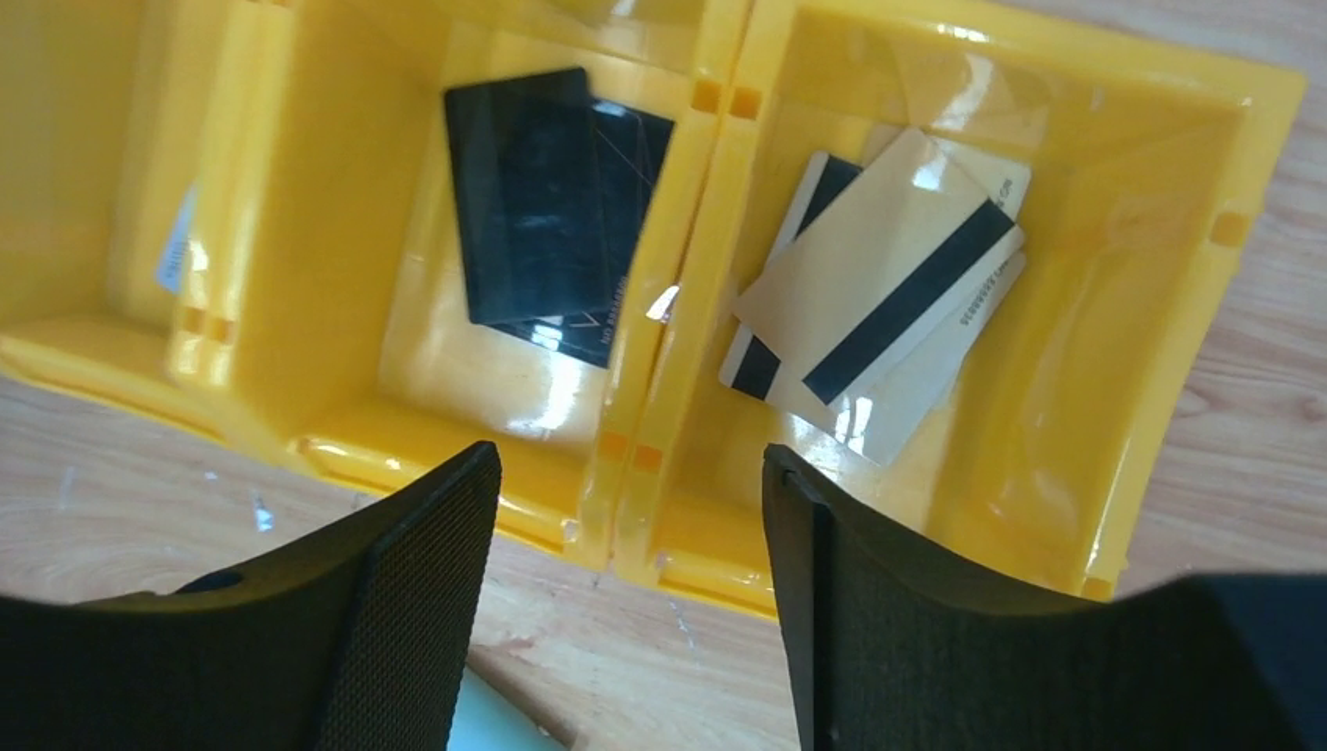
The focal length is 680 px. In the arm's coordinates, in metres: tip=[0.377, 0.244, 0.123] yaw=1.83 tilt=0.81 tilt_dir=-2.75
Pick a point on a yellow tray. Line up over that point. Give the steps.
Yellow tray: at (1144, 124)
Where the gripper would land: (644, 444)
Gap right in the image ~ 0.121 m
Gap up in the image ~ 0.079 m
Image right, in the arm's axes = (cos(yaw), sin(yaw)) = (cos(1.83), sin(1.83)) = (-0.256, 0.967)
Image up, in the arm's axes = (-sin(yaw), cos(yaw)) = (-0.967, -0.256)
Move = gap right * image right + gap up * image up = 0.121 * (-0.256, 0.967) + 0.079 * (-0.967, -0.256) = (-0.107, 0.097) m
New position = tip + move = (0.377, 0.244) + (-0.107, 0.097) = (0.270, 0.341) m
Length of the move = sqrt((-0.107)**2 + 0.097**2) = 0.144 m
Lined up already (within 0.02 m)? 0.144 >= 0.02, so no
